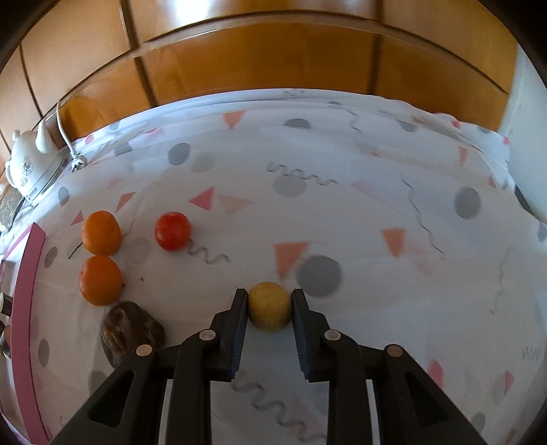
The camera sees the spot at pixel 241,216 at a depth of 16.6cm.
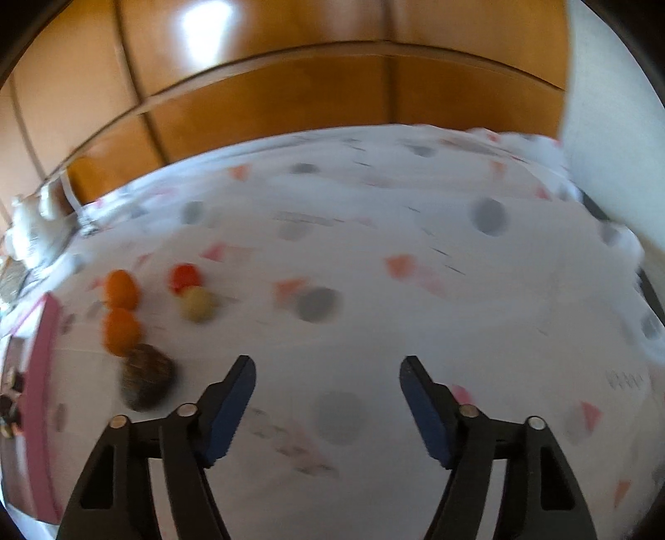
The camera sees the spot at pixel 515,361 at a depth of 12.7cm.
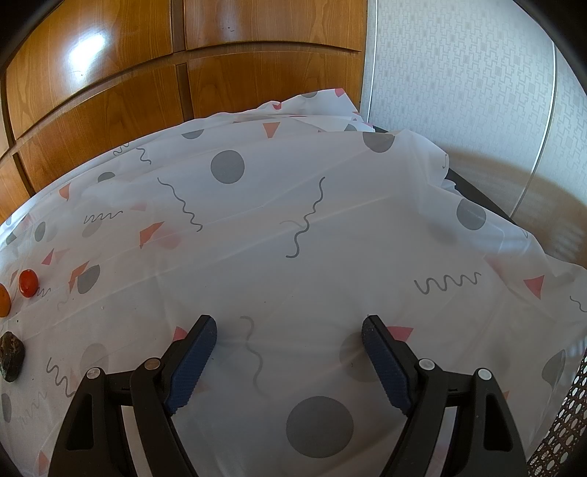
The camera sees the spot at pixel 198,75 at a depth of 26.8cm.
